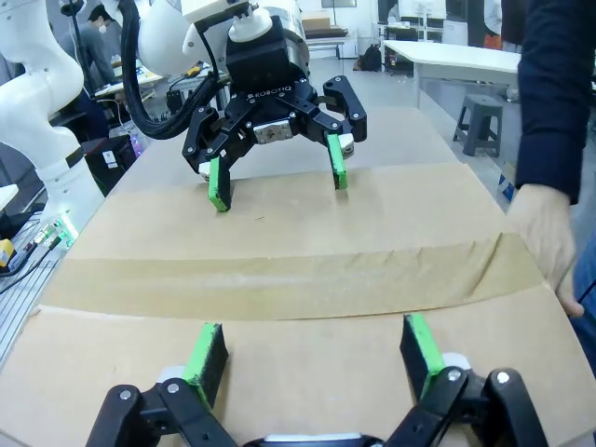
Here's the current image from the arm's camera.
[INFO] range to the spot at pixel 231,378 (centimetres): 13.6
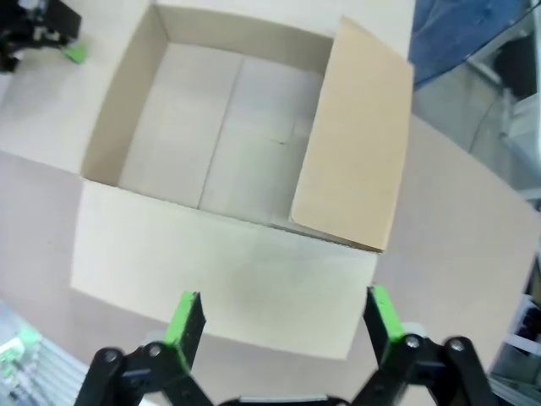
[INFO] range to the spot at pixel 68,238 (centimetres): 39.3
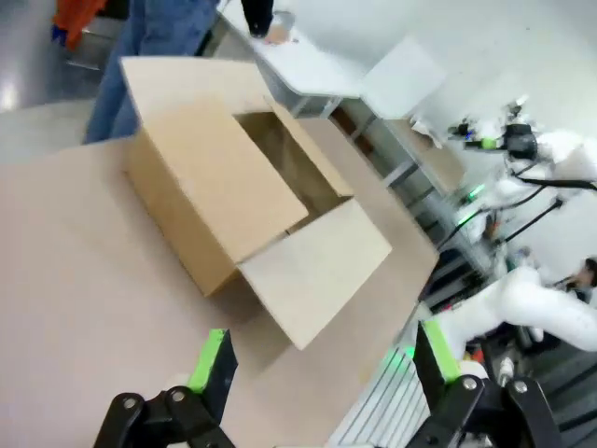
[INFO] range to the spot at pixel 459,95 (centimetres): 278.8
